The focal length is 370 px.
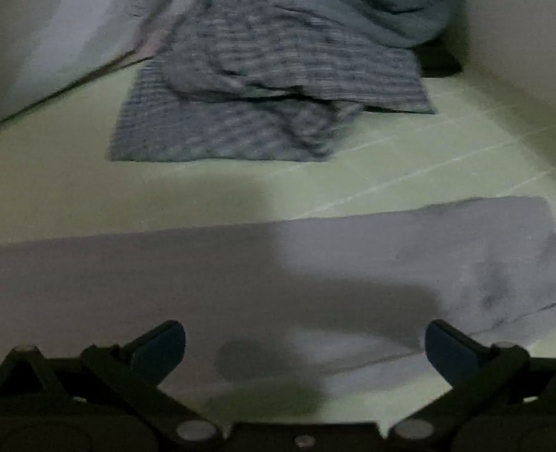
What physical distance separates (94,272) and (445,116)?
0.307m

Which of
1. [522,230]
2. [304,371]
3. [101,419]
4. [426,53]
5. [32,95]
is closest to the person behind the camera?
[101,419]

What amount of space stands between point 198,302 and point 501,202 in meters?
0.201

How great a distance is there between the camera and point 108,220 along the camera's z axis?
0.242 metres

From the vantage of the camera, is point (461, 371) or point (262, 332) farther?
point (262, 332)

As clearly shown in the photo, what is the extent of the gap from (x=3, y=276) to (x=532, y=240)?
14.14 inches

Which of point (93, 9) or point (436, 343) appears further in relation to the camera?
point (93, 9)

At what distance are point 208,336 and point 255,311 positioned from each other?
0.027m

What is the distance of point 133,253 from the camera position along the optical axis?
8.56 inches

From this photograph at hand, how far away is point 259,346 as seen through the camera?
0.547ft

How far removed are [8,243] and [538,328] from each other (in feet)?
1.180

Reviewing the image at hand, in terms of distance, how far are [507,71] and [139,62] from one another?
1.590ft

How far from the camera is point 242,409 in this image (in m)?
0.145

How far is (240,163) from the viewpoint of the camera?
27.3 centimetres

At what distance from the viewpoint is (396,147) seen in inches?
10.67

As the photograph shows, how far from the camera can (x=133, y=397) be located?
0.064m

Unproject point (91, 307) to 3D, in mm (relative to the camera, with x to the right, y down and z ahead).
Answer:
(-108, 46, 190)

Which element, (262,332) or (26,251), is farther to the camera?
(26,251)

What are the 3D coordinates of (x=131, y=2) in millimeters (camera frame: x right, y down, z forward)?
(-201, -292, 401)

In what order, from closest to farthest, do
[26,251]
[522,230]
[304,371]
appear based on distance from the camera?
[304,371], [522,230], [26,251]

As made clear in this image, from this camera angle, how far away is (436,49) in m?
0.365

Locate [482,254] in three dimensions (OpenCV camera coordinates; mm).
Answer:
(115, 16, 187)

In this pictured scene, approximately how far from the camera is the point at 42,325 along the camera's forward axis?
183 mm
